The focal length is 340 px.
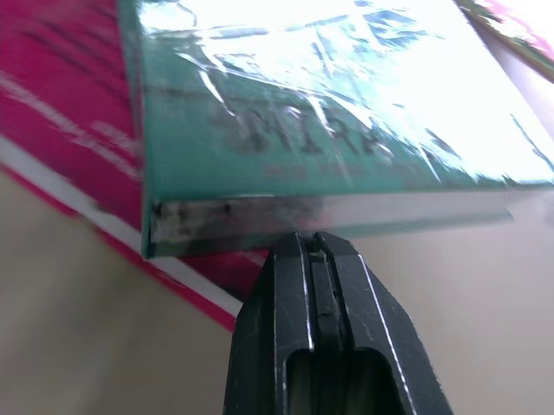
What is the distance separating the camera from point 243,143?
0.080 m

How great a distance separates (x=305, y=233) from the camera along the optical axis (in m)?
0.095

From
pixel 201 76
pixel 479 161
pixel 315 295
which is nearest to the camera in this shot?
pixel 315 295

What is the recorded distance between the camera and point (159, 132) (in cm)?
7.4

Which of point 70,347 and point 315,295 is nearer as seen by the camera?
point 315,295

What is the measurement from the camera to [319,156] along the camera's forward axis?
0.088 m

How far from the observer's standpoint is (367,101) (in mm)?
105

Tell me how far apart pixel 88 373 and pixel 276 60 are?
0.339ft

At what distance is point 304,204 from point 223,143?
0.026m

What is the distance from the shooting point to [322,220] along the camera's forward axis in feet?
0.310

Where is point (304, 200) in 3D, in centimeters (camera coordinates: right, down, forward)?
(0.8, -0.2, 8.6)

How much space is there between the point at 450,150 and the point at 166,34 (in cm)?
9.5

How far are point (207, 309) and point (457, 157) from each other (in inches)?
3.80

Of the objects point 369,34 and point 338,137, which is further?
point 369,34

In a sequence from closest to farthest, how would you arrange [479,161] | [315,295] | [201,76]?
[315,295], [201,76], [479,161]

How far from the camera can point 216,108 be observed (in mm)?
83

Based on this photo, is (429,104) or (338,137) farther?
(429,104)

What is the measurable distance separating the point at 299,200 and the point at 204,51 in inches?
1.88

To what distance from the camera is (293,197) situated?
82mm

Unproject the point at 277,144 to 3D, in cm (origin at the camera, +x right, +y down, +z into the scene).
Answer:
(0.1, -1.5, 8.4)

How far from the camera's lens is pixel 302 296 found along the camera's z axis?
0.065 m

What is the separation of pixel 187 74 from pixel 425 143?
0.238ft

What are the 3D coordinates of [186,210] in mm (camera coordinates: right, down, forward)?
(-18, 1, 73)
